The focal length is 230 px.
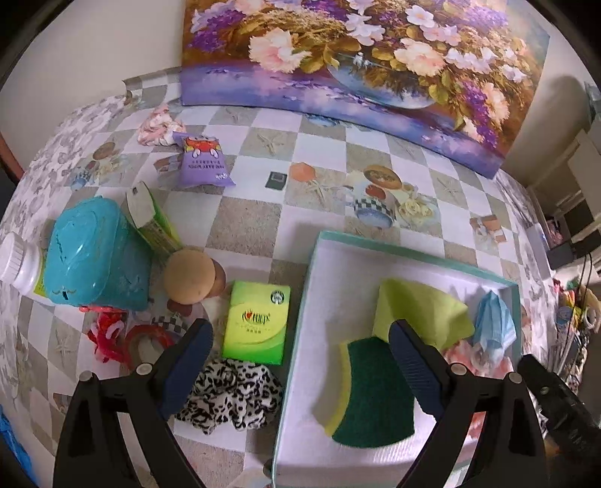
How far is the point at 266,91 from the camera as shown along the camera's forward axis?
27.4cm

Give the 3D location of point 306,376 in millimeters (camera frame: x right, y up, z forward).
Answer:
(6, -100, 175)

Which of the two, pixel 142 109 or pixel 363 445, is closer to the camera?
pixel 363 445

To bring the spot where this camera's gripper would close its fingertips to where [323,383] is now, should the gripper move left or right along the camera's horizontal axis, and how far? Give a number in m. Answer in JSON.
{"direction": "right", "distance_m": 0.021}

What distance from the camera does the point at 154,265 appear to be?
0.643 feet

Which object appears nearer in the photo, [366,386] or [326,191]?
[366,386]

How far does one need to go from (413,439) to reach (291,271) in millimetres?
218

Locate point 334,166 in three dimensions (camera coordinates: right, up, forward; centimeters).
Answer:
(4.3, 11.3, 26.4)

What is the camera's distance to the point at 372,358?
15.8 centimetres

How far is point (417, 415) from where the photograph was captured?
167 mm

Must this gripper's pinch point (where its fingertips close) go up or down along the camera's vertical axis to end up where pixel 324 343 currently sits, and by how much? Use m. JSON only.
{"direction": "down", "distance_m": 0.039}

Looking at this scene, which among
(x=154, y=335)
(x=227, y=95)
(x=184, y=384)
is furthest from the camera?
(x=227, y=95)

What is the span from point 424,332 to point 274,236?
165 millimetres

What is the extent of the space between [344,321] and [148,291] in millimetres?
187

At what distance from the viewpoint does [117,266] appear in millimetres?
127

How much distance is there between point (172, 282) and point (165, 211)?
89mm

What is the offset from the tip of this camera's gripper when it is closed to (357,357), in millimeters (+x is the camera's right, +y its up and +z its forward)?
(43, -40, 27)

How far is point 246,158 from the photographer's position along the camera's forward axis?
0.832 ft

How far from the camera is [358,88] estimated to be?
0.845 feet

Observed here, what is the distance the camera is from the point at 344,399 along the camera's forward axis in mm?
155

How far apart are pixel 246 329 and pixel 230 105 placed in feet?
1.086

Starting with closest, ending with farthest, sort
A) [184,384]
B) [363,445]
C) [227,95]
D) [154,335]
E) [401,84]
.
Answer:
1. [184,384]
2. [363,445]
3. [154,335]
4. [401,84]
5. [227,95]

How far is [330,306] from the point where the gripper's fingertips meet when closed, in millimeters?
75

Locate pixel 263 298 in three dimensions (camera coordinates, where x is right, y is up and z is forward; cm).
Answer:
(-2.8, -3.2, 17.5)

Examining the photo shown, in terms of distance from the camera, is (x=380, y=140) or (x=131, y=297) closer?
(x=131, y=297)

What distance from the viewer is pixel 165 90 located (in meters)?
0.291

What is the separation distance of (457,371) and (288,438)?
15.9 centimetres
